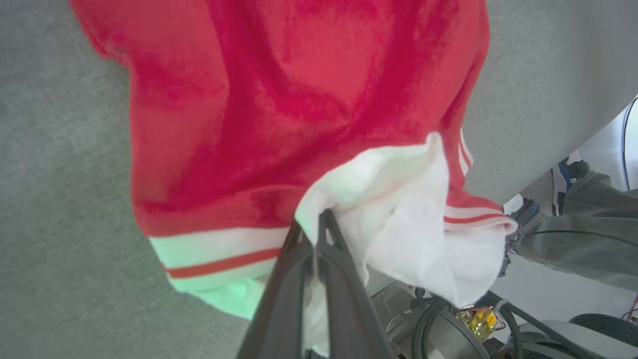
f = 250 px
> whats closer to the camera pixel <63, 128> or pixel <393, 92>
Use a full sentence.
Pixel <63, 128> and pixel <393, 92> differ in depth, and the closer of them is pixel <63, 128>.
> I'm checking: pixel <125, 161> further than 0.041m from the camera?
yes
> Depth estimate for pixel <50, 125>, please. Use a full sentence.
The distance between the camera and pixel <50, 125> comes out to 0.092m.
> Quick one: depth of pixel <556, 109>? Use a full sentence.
The distance between the lens and pixel <556, 109> is 0.211m.
